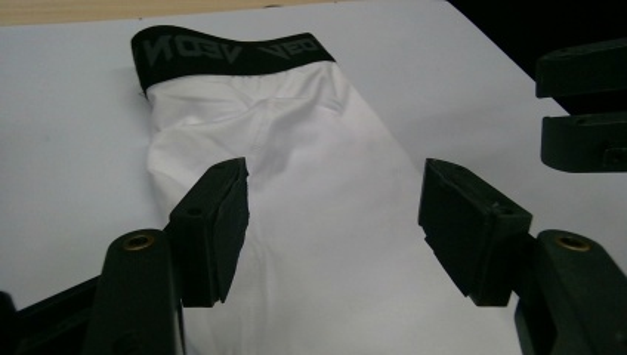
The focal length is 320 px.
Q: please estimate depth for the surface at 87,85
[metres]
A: about 0.221 m
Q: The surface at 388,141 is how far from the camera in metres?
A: about 0.266 m
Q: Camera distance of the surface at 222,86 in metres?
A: about 0.213 m
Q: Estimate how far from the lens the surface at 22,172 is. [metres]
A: about 0.179 m
